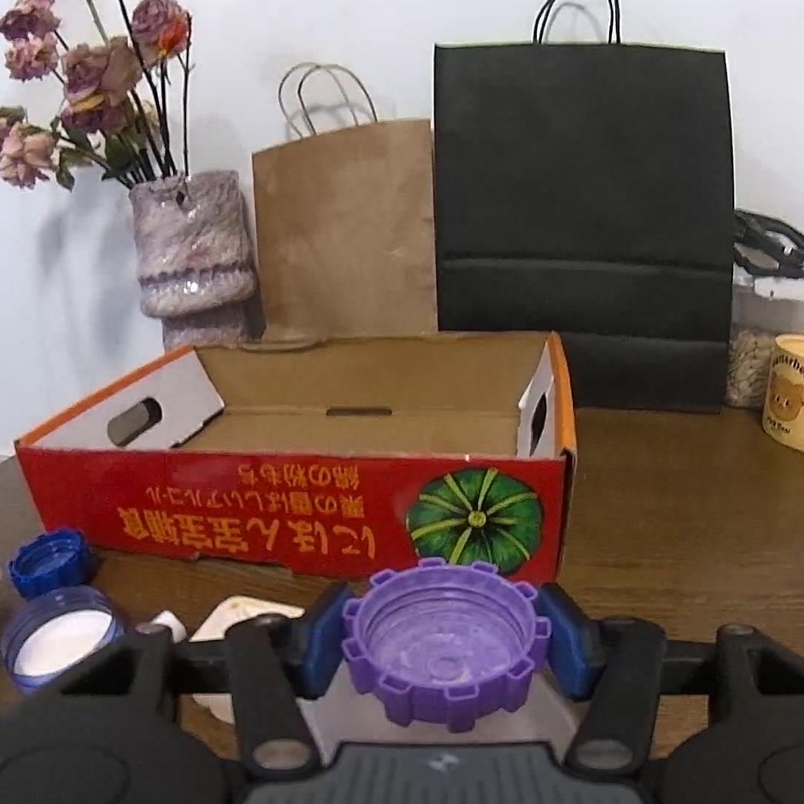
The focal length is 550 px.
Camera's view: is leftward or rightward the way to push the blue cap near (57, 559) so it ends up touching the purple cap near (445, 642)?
rightward
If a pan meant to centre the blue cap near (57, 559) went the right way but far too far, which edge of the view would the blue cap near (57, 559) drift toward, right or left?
right
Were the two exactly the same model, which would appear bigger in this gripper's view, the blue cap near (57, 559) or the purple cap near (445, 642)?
the purple cap
